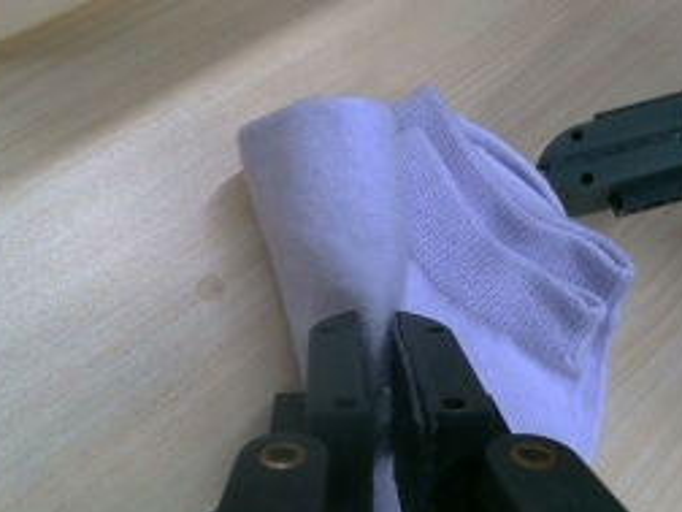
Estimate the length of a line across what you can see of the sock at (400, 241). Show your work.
Actual size: about 8.0 cm
Edges: (253, 196), (620, 309)
Apparent size = sqrt((620 - 253)^2 + (309 - 196)^2) = 384 px
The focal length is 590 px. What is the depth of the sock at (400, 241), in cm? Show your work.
Distance = focal length * actual size / apparent size = 590 * 8.0 / 384 = 12.3 cm
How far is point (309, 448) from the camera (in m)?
0.07
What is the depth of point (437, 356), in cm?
8.7
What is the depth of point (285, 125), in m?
0.10
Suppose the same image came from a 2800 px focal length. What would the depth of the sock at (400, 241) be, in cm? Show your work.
Distance = focal length * actual size / apparent size = 2800 * 8.0 / 384 = 58.3 cm
